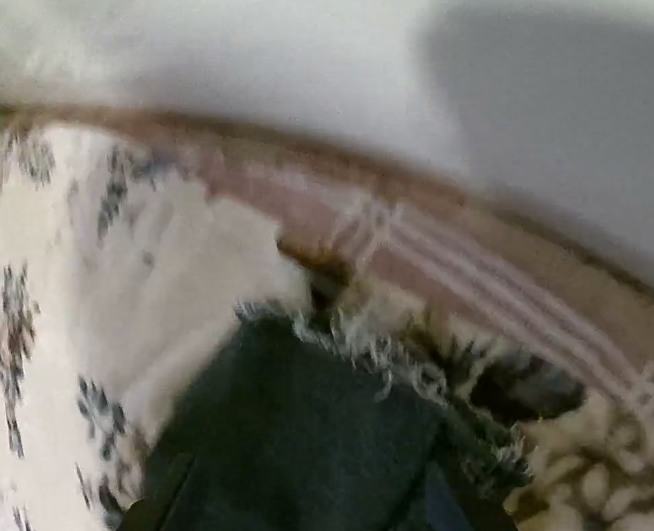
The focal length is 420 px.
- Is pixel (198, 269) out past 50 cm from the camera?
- No
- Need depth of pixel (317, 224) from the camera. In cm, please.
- 26.1 cm
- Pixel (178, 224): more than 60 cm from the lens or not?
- No
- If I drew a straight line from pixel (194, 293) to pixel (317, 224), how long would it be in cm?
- 9.8 cm
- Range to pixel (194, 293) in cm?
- 28.0 cm
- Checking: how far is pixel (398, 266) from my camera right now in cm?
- 23.1 cm
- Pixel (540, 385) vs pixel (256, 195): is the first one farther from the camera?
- No
